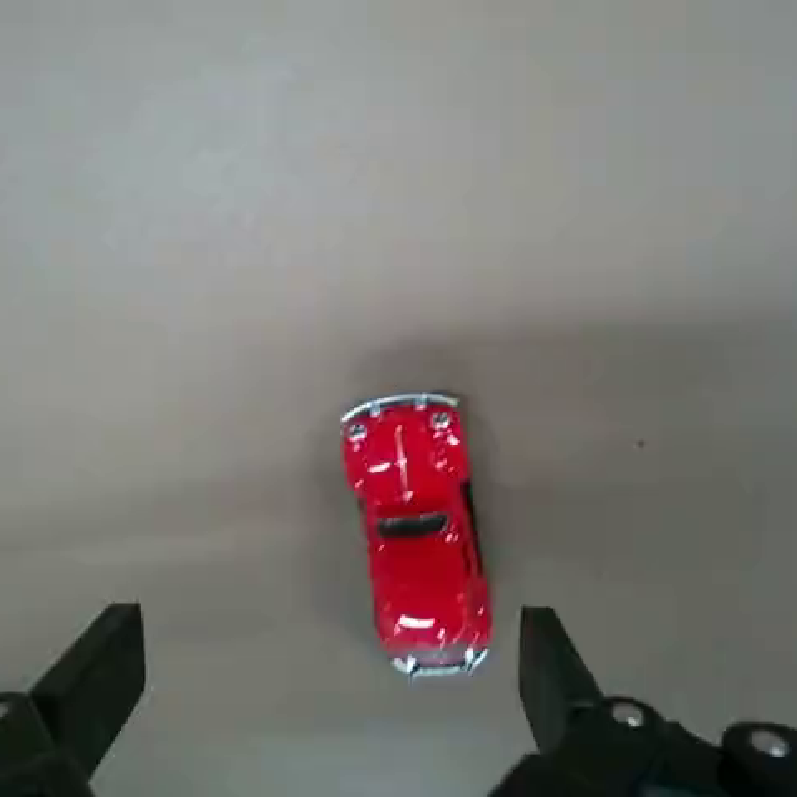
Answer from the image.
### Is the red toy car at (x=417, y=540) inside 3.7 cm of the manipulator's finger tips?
No.

